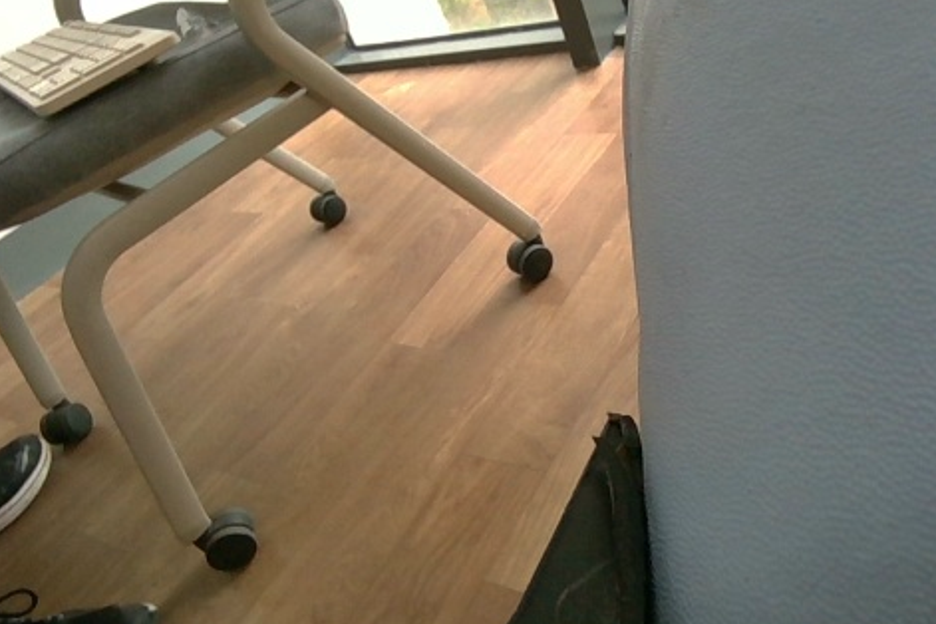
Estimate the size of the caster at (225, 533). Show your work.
Actual size ≈ 5.7 cm
Endpoints: (216, 515), (241, 567)
Apparent size = √((241 − 216)² + (567 − 515)²) = 58 px
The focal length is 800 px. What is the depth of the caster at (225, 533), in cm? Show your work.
Distance = focal length × actual size ÷ apparent size = 800 × 5.7 ÷ 58 = 78.6 cm
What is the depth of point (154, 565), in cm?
83.8
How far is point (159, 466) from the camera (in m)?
0.76
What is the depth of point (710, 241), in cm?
7.6
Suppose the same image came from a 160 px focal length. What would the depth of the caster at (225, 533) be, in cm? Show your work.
Distance = focal length × actual size ÷ apparent size = 160 × 5.7 ÷ 58 = 15.7 cm
